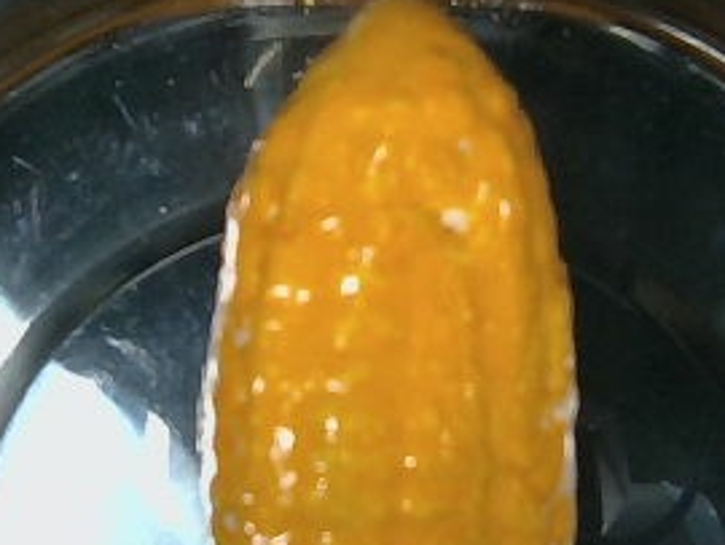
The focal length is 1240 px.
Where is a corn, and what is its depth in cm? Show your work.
Location: (390, 344)
Edge pixels: (208, 451), (570, 451)
Apparent span = 570 − 208 = 362 px
True span ≈ 3.9 cm
Distance from the camera = focal length × true span ÷ apparent span = 1240 × 3.9 ÷ 362 = 13.4 cm
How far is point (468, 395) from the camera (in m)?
0.126
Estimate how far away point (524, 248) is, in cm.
13.0
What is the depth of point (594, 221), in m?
0.182
